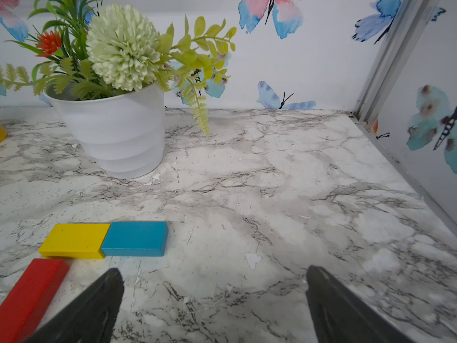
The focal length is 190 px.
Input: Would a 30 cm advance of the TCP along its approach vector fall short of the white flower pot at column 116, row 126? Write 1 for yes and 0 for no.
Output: 0
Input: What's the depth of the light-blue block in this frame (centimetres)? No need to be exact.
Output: 19 cm.
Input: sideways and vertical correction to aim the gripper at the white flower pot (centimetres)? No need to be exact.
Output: Left by 10 cm / up by 3 cm.
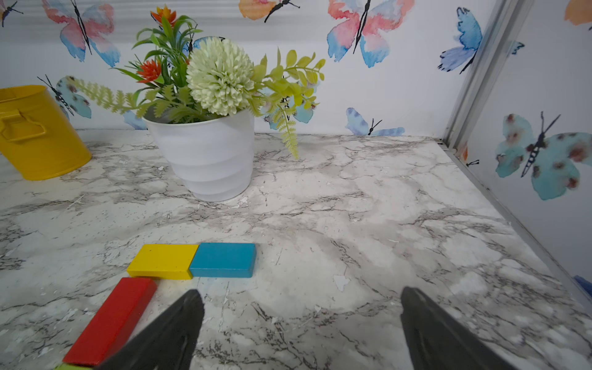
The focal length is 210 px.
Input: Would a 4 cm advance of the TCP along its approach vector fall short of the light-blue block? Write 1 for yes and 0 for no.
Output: 1
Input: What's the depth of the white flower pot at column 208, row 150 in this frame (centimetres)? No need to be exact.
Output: 23 cm.
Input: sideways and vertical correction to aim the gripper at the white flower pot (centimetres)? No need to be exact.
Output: Left by 10 cm / up by 2 cm.
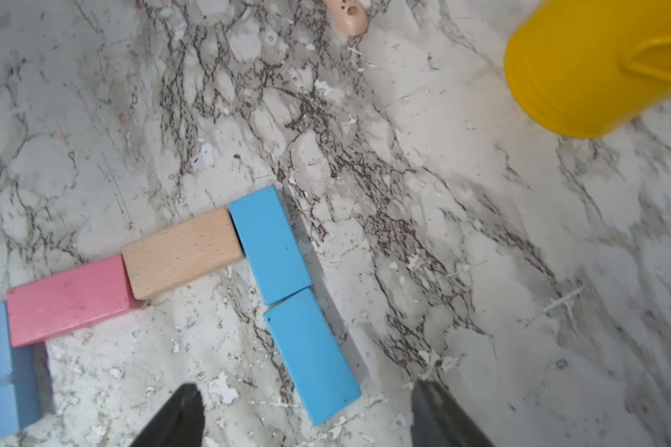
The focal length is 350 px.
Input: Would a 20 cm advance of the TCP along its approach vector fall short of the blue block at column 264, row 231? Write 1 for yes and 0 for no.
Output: 0
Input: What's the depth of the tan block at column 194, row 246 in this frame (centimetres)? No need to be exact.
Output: 19 cm.
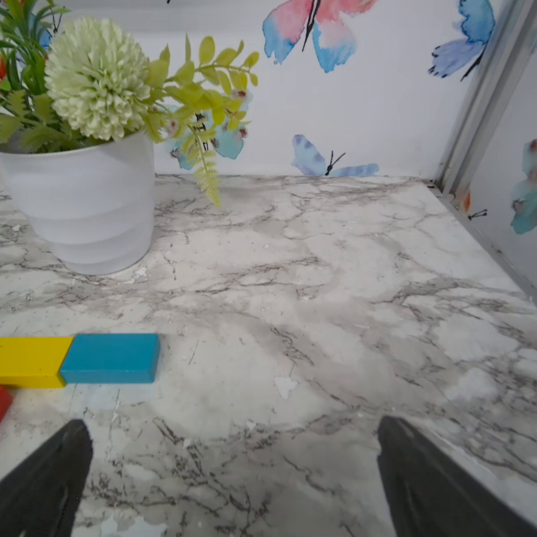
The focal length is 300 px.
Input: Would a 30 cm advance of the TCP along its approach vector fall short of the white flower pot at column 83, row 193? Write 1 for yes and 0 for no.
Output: 0
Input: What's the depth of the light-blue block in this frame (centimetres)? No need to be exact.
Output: 20 cm.
